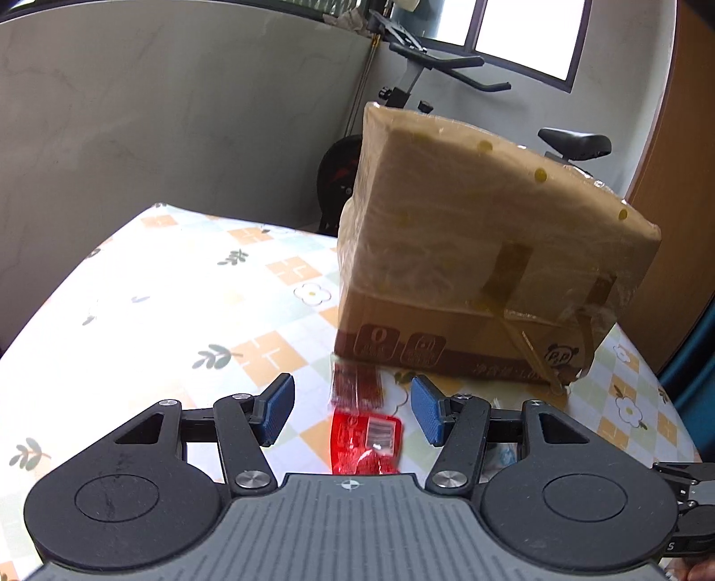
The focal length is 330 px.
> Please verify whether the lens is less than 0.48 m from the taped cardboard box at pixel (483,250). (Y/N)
Y
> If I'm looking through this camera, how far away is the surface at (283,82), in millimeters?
Maybe 1064 mm.
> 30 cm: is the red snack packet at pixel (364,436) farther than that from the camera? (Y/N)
N
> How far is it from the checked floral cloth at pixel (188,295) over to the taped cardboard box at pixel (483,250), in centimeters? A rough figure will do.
About 30 cm, straight-line.
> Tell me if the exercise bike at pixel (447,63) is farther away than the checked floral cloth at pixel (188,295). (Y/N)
Y
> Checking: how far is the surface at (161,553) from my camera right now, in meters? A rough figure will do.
I'd say 0.03 m.
